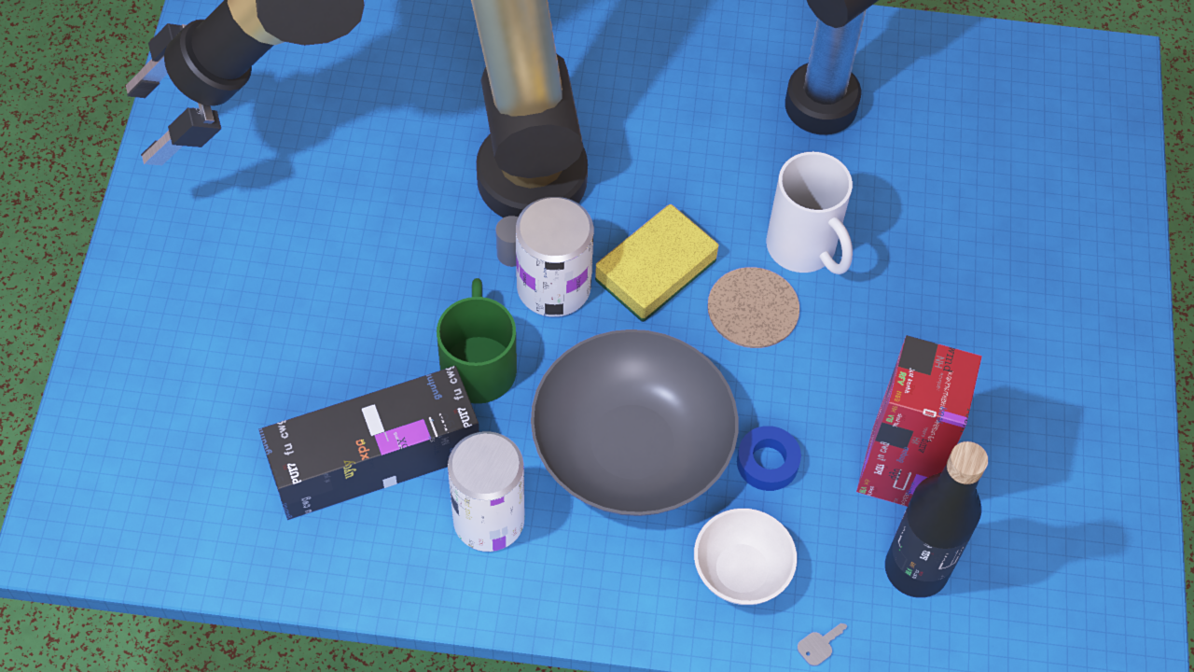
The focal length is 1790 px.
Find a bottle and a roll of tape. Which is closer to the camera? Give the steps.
Bottle: pixel (937, 525), depth: about 151.0 cm
Roll of tape: pixel (773, 441), depth: about 169.5 cm
Depths: 151.0 < 169.5
Closer: bottle
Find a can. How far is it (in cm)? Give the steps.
Location: (554, 256)
Edges: (516, 257), (591, 257)
Apparent size = 591 - 516 = 75 px
Real size: about 7.2 cm
Depth = focal length * real size / apparent size = 1790 * 7.2 / 75 = 171.8 cm
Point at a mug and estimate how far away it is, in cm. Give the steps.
Location: (478, 343)
Edges: (446, 309), (513, 381)
Apparent size = sqrt((513 - 446)^2 + (381 - 309)^2) = 98 px
Real size: about 9.3 cm
Depth = focal length * real size / apparent size = 1790 * 9.3 / 98 = 169.9 cm
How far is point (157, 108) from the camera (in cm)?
188.4
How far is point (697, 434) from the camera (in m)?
1.70
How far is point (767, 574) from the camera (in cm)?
163.9
